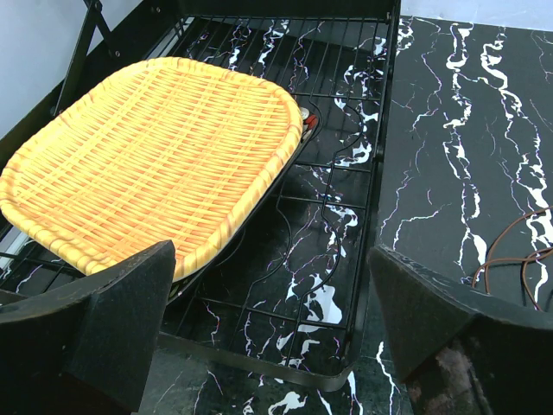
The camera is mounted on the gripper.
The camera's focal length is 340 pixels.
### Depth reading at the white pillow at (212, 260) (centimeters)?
Not in frame.

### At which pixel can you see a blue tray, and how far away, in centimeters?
Not in the image.

